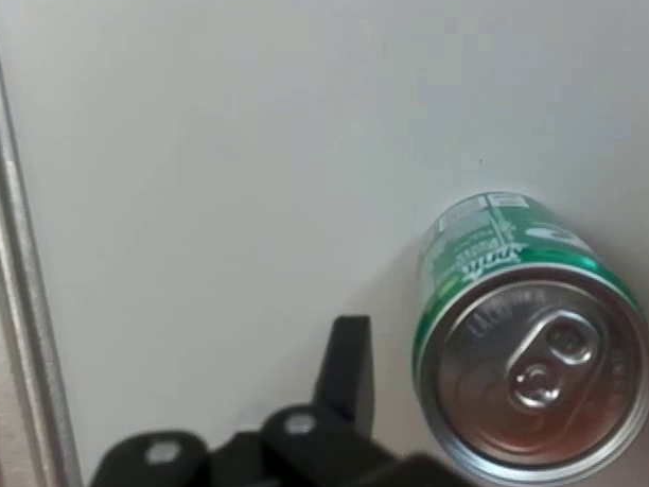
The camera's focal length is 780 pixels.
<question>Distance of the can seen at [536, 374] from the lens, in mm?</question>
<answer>177 mm</answer>
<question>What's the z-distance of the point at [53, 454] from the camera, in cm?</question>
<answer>29.5 cm</answer>
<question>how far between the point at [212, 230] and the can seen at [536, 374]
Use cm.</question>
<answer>13.3 cm</answer>
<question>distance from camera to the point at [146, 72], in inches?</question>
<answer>10.4 in</answer>
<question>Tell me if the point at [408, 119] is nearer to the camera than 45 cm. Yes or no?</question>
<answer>Yes</answer>
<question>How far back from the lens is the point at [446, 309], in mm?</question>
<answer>176 mm</answer>
